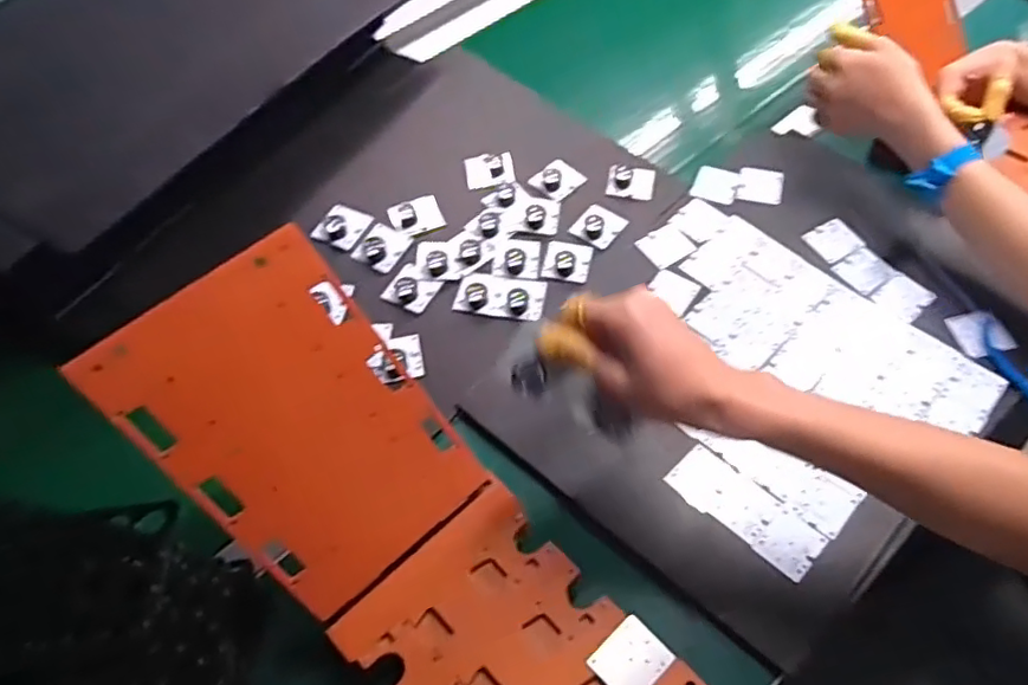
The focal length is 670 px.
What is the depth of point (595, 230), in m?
0.72
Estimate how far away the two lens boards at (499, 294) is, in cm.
67.4
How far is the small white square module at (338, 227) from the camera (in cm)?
70.3
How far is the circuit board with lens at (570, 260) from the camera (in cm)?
70.0
